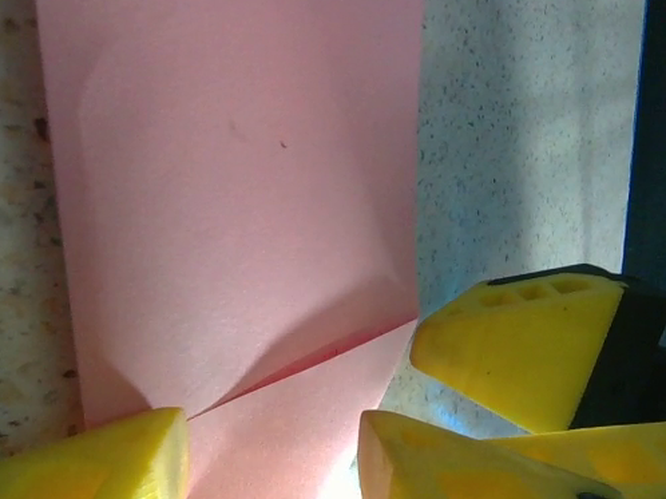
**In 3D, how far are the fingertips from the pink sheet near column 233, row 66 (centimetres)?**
7.1

